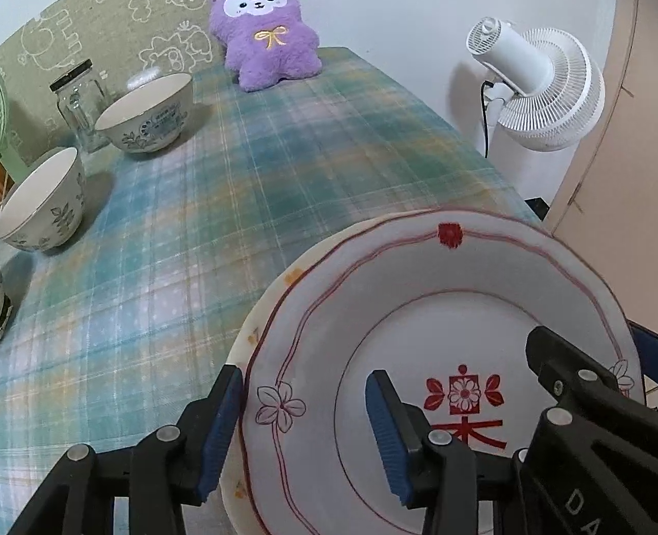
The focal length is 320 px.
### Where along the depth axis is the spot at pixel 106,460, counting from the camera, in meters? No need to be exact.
0.06 m

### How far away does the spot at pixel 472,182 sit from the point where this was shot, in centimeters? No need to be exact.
24 cm

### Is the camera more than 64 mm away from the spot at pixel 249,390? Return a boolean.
true

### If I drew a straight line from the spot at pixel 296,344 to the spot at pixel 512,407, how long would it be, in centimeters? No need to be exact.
11 cm

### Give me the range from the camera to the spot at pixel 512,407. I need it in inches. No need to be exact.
5 in

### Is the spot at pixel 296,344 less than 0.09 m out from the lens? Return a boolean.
false

